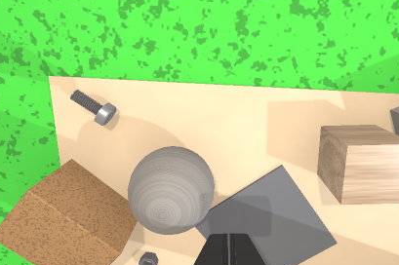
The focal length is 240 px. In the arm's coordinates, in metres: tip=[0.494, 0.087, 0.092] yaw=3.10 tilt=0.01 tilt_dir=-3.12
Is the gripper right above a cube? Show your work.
Cube: at (365, 164)
Going straight down, the gripper lands at: (225, 143)
Gap right in the picture ~ 0.099 m
Gap up in the picture ~ 0.001 m
Picture right, in the arm's axes = (cos(yaw), sin(yaw)) = (cos(3.10), sin(3.10)) = (-0.999, 0.042)
Picture up, in the arm's axes = (-sin(yaw), cos(yaw)) = (-0.042, -0.999)
Move = gap right * picture right + gap up * picture up = 0.099 * (-0.999, 0.042) + 0.001 * (-0.042, -0.999) = (-0.099, 0.003) m
New position = tip + move = (0.494, 0.087) + (-0.099, 0.003) = (0.395, 0.090) m
Distance to move = sqrt((-0.099)**2 + 0.003**2) = 0.099 m
Lined up (within 0.02 m)? 0.099 >= 0.02, so no
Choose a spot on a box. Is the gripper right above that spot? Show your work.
Box: at (68, 226)
Going straight down, the gripper lands at: (225, 143)
Gap right in the picture ~ -0.116 m
Gap up in the picture ~ -0.042 m
Picture right, in the arm's axes = (cos(yaw), sin(yaw)) = (cos(3.10), sin(3.10)) = (-0.999, 0.042)
Picture up, in the arm's axes = (-sin(yaw), cos(yaw)) = (-0.042, -0.999)
Move = gap right * picture right + gap up * picture up = -0.116 * (-0.999, 0.042) + (-0.042) * (-0.042, -0.999) = (0.118, 0.037) m
New position = tip + move = (0.494, 0.087) + (0.118, 0.037) = (0.612, 0.124) m
Distance to move = sqrt(0.118**2 + 0.037**2) = 0.124 m
Lined up (within 0.02 m)? 0.124 >= 0.02, so no
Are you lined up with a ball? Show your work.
Ball: at (171, 190)
Going straight down, the gripper lands at: (225, 143)
Gap right in the picture ~ -0.037 m
Gap up in the picture ~ -0.008 m
Picture right, in the arm's axes = (cos(yaw), sin(yaw)) = (cos(3.10), sin(3.10)) = (-0.999, 0.042)
Picture up, in the arm's axes = (-sin(yaw), cos(yaw)) = (-0.042, -0.999)
Move = gap right * picture right + gap up * picture up = -0.037 * (-0.999, 0.042) + (-0.008) * (-0.042, -0.999) = (0.037, 0.006) m
New position = tip + move = (0.494, 0.087) + (0.037, 0.006) = (0.531, 0.093) m
Distance to move = sqrt(0.037**2 + 0.006**2) = 0.037 m
Lined up (within 0.02 m)? 0.037 >= 0.02, so no
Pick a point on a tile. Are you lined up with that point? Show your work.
Tile: at (271, 221)
Going straight down, the gripper lands at: (225, 143)
Gap right in the picture ~ 0.044 m
Gap up in the picture ~ -0.081 m
Picture right, in the arm's axes = (cos(yaw), sin(yaw)) = (cos(3.10), sin(3.10)) = (-0.999, 0.042)
Picture up, in the arm's axes = (-sin(yaw), cos(yaw)) = (-0.042, -0.999)
Move = gap right * picture right + gap up * picture up = 0.044 * (-0.999, 0.042) + (-0.081) * (-0.042, -0.999) = (-0.041, 0.083) m
New position = tip + move = (0.494, 0.087) + (-0.041, 0.083) = (0.453, 0.170) m
Distance to move = sqrt((-0.041)**2 + 0.083**2) = 0.093 m
Lined up (within 0.02 m)? 0.093 >= 0.02, so no
